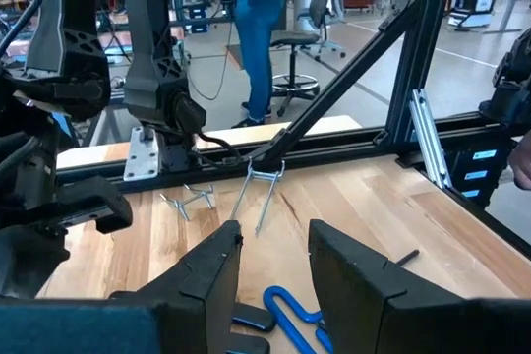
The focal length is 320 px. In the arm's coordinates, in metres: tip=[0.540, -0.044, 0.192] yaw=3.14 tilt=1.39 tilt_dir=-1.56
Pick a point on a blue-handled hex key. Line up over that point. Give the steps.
Blue-handled hex key: at (286, 307)
Where the gripper would land: below the image
Offset right in the image ≈ 0.014 m
Offset up in the image ≈ 0.115 m
Image right, in the arm's axes = (cos(yaw), sin(yaw)) = (cos(3.14), sin(3.14)) = (-1.000, 0.002)
Image up, in the arm's axes = (-sin(yaw), cos(yaw)) = (-0.002, -1.000)
Move = offset right * image right + offset up * image up = 0.014 * (-1.000, 0.002) + 0.115 * (-0.002, -1.000) = (-0.014, -0.115) m
New position = tip + move = (0.540, -0.044) + (-0.014, -0.115) = (0.526, -0.159) m
Length of the move = sqrt((-0.014)^2 + (-0.115)^2) = 0.116 m
Lined up to begin with (within 0.02 m)? 0.116 >= 0.02, so no
